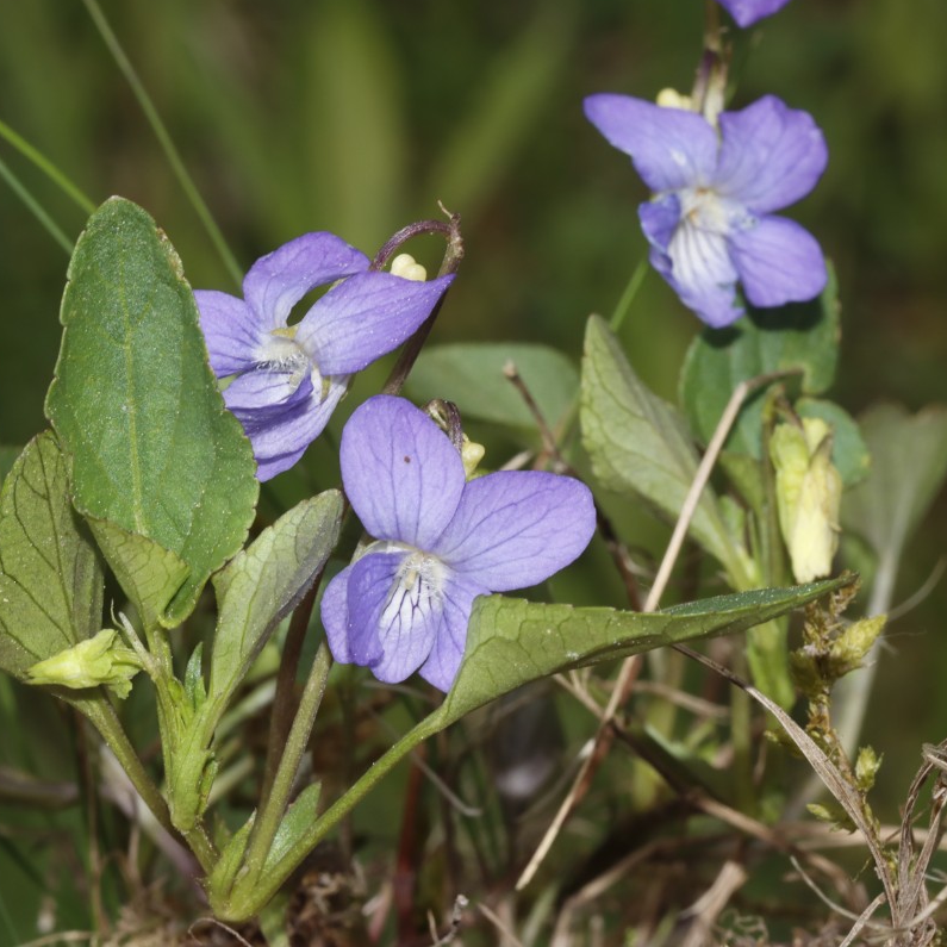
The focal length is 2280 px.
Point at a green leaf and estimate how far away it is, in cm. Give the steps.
Position in the image: (148, 410)
Opposite edges: (105, 204), (187, 612)
Size in pixels = √((187 − 105)² + (612 − 204)²) = 416 px
Actual size ≈ 2.7 cm
Depth = focal length × actual size / size in pixels = 2280 × 2.7 / 416 = 14.8 cm
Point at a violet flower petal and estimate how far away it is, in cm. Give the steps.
Position in the image: (516, 529)
Opposite edges: (437, 555), (593, 503)
Size in pixels = √((593 − 437)² + (555 − 503)²) = 164 px
Actual size ≈ 1.1 cm
Depth = focal length × actual size / size in pixels = 2280 × 1.1 / 164 = 15.3 cm
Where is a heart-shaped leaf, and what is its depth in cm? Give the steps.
Position in the image: (645, 444)
Opposite edges: (585, 332), (745, 584)
Size in pixels = √((745 − 585)² + (584 − 332)²) = 299 px
Actual size ≈ 2.3 cm
Depth = focal length × actual size / size in pixels = 2280 × 2.3 / 299 = 17.5 cm
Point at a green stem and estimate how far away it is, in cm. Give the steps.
Position in the image: (290, 762)
Opposite edges: (251, 868), (326, 648)
Size in pixels = √((326 − 251)² + (868 − 648)²) = 232 px
Actual size ≈ 1.5 cm
Depth = focal length × actual size / size in pixels = 2280 × 1.5 / 232 = 14.7 cm
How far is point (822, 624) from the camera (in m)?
0.15
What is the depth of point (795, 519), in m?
0.17
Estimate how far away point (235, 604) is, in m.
0.14
